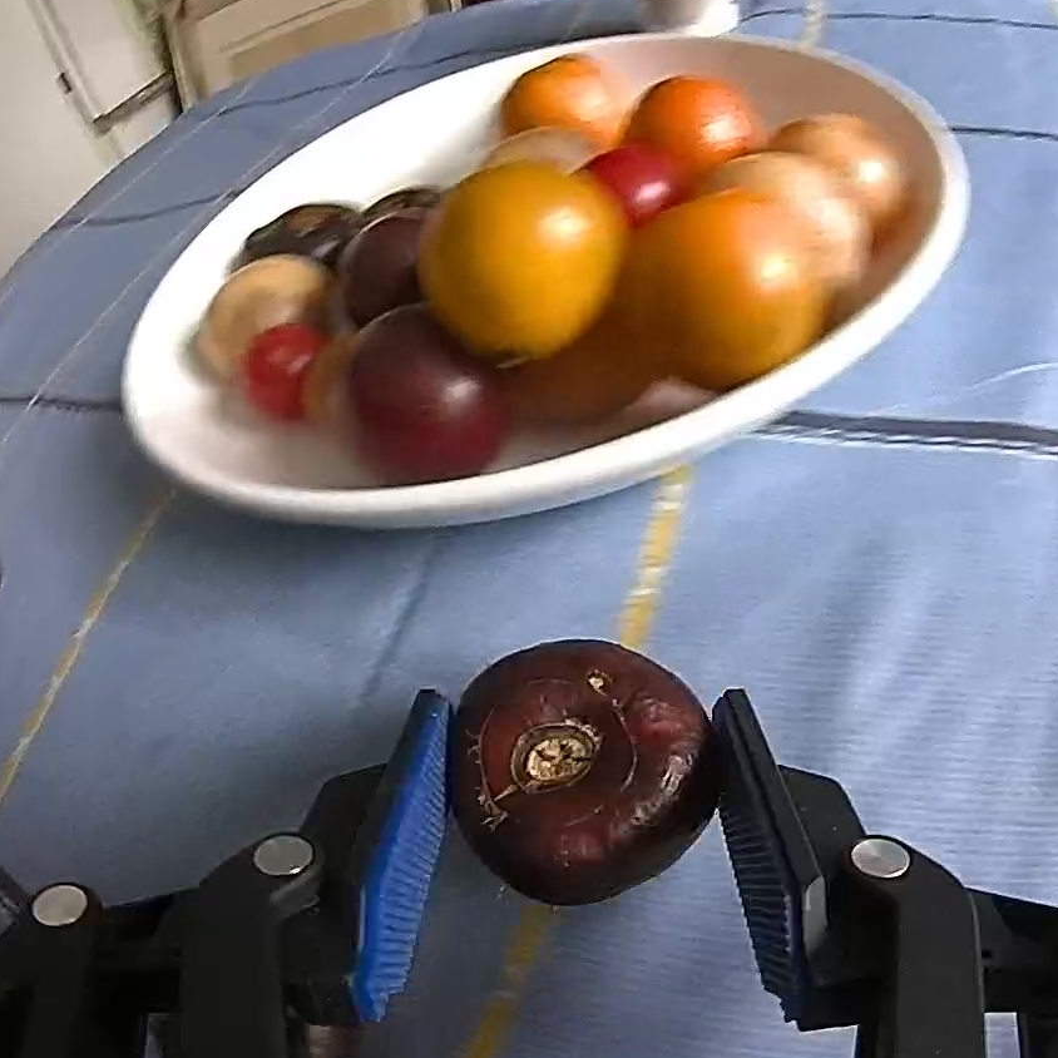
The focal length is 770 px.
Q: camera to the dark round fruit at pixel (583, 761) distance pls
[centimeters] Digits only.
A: 11.0
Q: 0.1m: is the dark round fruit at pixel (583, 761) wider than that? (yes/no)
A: no
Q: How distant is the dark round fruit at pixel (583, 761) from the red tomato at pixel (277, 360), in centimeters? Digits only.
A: 13.8
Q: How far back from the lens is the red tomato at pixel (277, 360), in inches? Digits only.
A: 7.5
